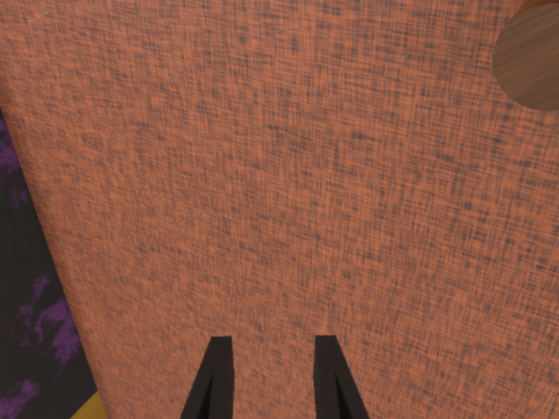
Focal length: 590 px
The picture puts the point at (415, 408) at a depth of 17.7 inches.
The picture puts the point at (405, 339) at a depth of 16.3 inches.
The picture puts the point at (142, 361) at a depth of 25.7 inches.
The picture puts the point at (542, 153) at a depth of 11.6 inches.
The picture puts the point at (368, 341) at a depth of 17.2 inches.
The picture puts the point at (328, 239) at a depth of 15.8 inches.
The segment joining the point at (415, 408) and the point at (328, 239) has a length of 6.2 inches.
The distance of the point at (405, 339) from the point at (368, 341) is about 1.3 inches.
